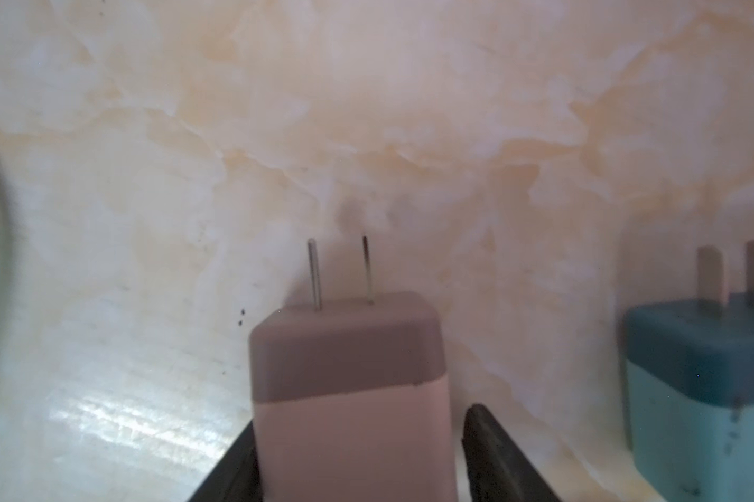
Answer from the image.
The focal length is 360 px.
Which way should the teal plug near (750, 417) be pushed to move it toward the middle of the photo, right or left?
left
Would nudging the teal plug near (750, 417) a little to the right in the camera's view make the gap between the teal plug near (750, 417) and the gripper larger or smaller?
larger
